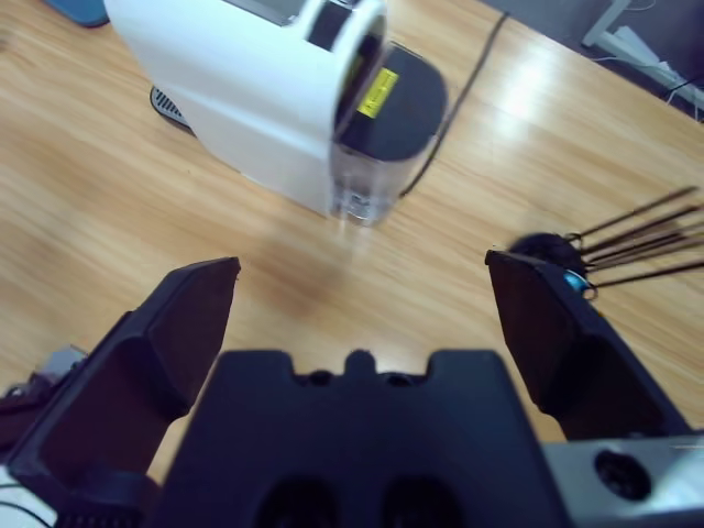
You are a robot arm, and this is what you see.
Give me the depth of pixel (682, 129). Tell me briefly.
Pixel (682, 129) has a depth from the camera of 483 mm.

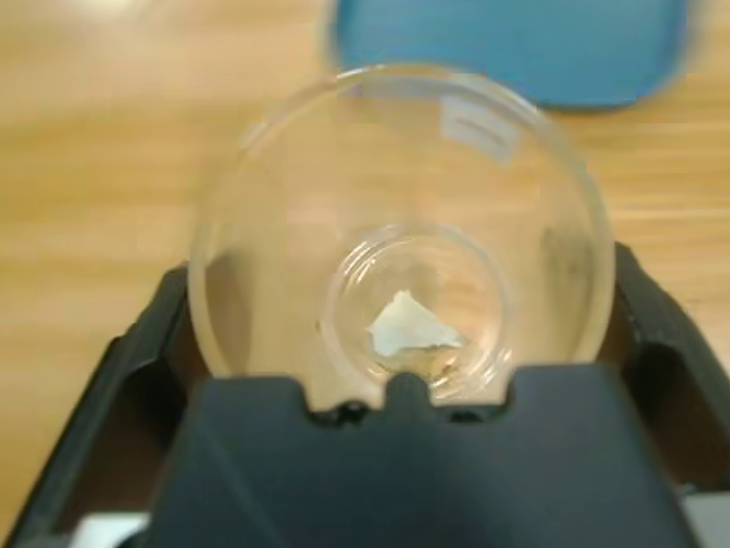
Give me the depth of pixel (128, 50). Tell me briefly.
Pixel (128, 50) has a depth from the camera of 270 mm.

